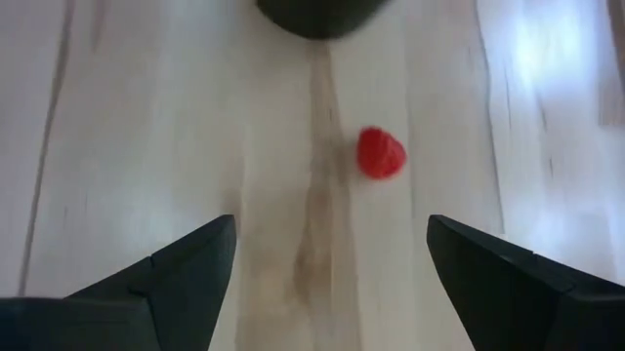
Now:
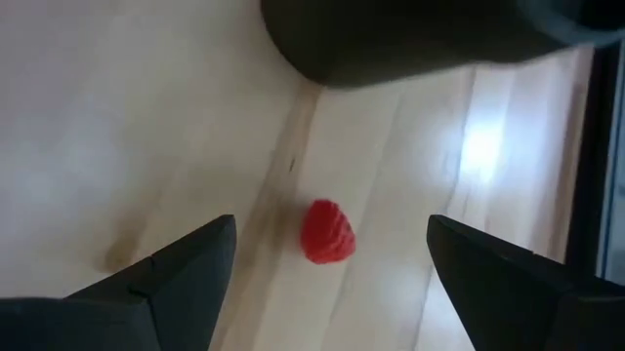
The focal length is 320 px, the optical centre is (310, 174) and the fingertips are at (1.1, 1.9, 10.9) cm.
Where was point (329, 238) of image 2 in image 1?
[382, 155]
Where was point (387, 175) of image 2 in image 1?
[417, 86]
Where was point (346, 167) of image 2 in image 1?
[376, 96]
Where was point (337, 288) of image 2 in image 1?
[408, 192]
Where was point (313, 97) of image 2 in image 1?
[324, 53]
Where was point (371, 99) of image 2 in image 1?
[376, 32]
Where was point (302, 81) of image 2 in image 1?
[307, 43]
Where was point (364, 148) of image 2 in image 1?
[386, 75]
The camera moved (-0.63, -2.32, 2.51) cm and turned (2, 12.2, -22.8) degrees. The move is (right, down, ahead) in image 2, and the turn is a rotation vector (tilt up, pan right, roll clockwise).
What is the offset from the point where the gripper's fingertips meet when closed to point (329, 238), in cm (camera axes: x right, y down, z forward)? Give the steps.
Same point in image 1: (382, 155)
Lens distortion: small
Without the rotation = (382, 155) rotated by (-2, -12.2, 22.8) degrees = (314, 182)
Shift in y = 182 - 238 = -56 px
Pixels from centre = 182 - 174 = 8 px
Depth = (focal length * move down - pixels from centre * move ahead) / shift = (320 * (-2.32) - 8 * 2.51) / (-56) = (-742.4 - 20.08) / (-56) = -762.48 / (-56) = 13.6 cm
Right of the camera = (x - centre x) * depth / focal length = (329 - 310) * 13.6 / 320 = 0.8 cm
Down from the camera = (y - centre y) * depth / focal length = (238 - 174) * 13.6 / 320 = 2.7 cm
Offset = (right, down, depth) - fingertips = (0.8, 2.7, 13.6) - (1.1, 1.9, 10.9) = (-0.3, 0.8, 2.7) cm
Between the fingers? no
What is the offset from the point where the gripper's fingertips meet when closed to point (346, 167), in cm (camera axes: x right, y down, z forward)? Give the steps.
Same point in image 1: (376, 96)
Lens distortion: small
Without the rotation = (376, 96) rotated by (-2, -12.2, 22.8) degrees = (330, 127)
Shift in y = 127 - 167 = -40 px
Pixels from centre = 127 - 174 = -47 px
Depth = (focal length * move down - pixels from centre * move ahead) / shift = (320 * (-2.32) - (-47) * 2.51) / (-40) = (-742.4 - (-117.97)) / (-40) = -624.43 / (-40) = 15.6 cm
Right of the camera = (x - centre x) * depth / focal length = (346 - 310) * 15.6 / 320 = 1.8 cm
Down from the camera = (y - centre y) * depth / focal length = (167 - 174) * 15.6 / 320 = -0.3 cm
Offset = (right, down, depth) - fingertips = (1.8, -0.3, 15.6) - (1.1, 1.9, 10.9) = (0.7, -2.2, 4.7) cm
Between the fingers? no
